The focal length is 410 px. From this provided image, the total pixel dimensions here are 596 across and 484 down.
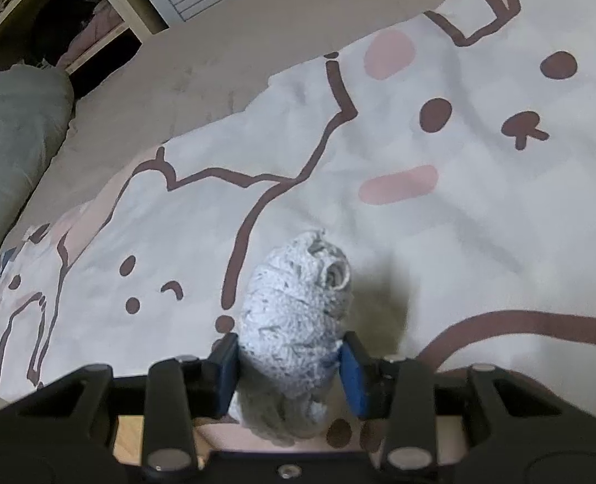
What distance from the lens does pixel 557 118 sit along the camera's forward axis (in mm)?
175

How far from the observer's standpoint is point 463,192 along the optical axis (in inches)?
7.77

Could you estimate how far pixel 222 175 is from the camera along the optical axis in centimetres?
32.6

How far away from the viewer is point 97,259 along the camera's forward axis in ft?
1.156

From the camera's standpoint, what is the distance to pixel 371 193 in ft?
0.766

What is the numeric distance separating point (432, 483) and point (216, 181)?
0.978 ft

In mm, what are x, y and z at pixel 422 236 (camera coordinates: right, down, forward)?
(62, -3, 200)

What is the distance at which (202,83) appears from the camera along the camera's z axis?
516 millimetres

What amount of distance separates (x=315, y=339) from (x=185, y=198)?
242mm

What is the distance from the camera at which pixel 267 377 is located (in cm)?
12.2

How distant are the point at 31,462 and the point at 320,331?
0.296 ft

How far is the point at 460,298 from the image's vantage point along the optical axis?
17.2 centimetres

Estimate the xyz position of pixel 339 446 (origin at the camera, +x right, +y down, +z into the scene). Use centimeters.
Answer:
(1.8, 8.6, 15.7)

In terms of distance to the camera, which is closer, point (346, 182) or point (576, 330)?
point (576, 330)

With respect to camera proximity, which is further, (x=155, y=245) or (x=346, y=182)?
(x=155, y=245)

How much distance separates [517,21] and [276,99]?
204mm

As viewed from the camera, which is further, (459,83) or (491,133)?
(459,83)
